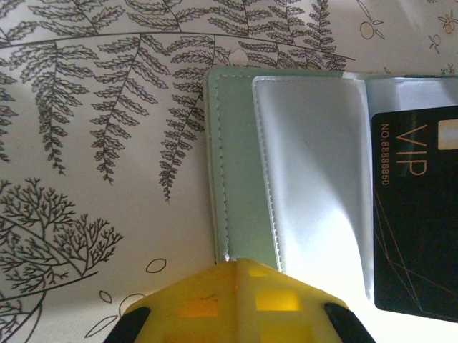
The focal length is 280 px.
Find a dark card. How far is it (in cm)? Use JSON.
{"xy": [413, 142], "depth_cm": 10.5}
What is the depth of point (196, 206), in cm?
9.2
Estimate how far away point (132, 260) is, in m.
0.08
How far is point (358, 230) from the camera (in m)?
0.12
